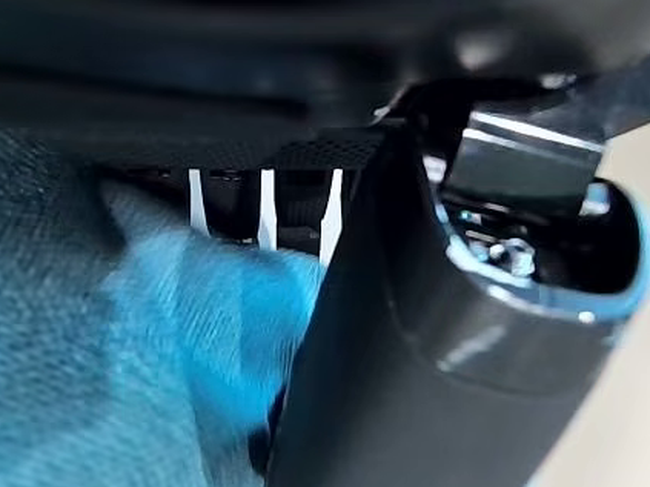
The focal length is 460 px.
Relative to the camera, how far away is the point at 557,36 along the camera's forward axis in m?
0.052

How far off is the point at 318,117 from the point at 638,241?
0.139ft

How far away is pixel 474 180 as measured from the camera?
58mm

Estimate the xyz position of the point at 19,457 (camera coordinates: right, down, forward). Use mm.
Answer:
(-48, 33, 72)

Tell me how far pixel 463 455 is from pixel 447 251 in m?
0.028

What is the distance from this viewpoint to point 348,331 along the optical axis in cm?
6.4

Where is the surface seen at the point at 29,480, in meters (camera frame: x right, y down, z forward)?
(-0.046, 0.037, 0.072)

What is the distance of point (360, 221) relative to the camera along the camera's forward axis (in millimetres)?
64

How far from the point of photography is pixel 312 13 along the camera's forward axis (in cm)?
4.9

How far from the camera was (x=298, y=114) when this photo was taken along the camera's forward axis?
6.2 centimetres

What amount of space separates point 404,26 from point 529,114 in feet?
0.060

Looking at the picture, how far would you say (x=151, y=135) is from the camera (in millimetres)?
64

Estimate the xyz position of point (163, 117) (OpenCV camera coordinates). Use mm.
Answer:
(-21, -17, 60)

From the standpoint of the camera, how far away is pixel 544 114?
2.23 inches

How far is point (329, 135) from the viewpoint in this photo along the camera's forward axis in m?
0.070

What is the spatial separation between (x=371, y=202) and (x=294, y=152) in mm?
20

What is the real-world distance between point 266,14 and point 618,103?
43 millimetres
